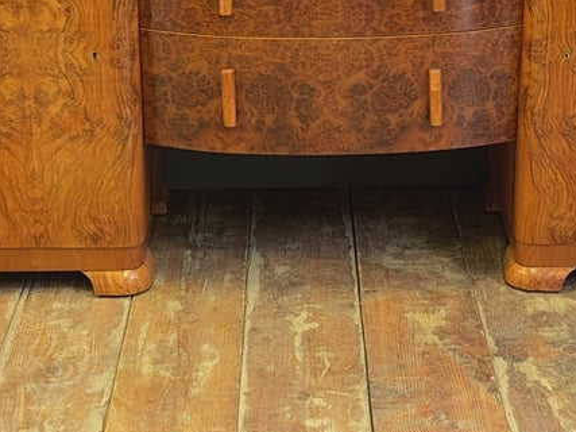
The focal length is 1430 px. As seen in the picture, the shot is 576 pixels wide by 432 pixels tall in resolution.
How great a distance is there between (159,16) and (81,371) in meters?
0.58

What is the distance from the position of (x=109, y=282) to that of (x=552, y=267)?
764mm

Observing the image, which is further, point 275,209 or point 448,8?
point 275,209

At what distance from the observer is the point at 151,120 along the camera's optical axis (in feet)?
7.92

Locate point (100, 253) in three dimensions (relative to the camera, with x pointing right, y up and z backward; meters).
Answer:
(-0.32, -0.06, -2.47)

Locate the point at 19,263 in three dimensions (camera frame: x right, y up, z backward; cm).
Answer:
(-46, -8, -249)

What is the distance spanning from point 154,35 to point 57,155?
0.26m

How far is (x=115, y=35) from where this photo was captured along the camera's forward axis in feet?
7.60

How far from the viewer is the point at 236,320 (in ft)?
7.89

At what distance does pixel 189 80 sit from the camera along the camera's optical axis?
7.75ft

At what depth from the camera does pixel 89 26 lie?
2309 mm

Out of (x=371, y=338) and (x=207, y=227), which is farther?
(x=207, y=227)

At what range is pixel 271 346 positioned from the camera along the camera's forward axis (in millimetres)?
2319

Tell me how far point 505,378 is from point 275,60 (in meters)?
0.62

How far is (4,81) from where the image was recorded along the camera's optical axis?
2.35 meters

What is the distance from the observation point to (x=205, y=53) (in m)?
2.34

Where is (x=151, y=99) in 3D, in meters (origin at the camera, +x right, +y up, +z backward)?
(-0.23, 0.20, -2.40)

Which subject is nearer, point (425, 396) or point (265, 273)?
point (425, 396)

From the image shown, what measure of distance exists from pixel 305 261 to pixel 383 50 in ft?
1.58

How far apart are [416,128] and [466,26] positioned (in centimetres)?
19

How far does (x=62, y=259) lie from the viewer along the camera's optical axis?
248 centimetres
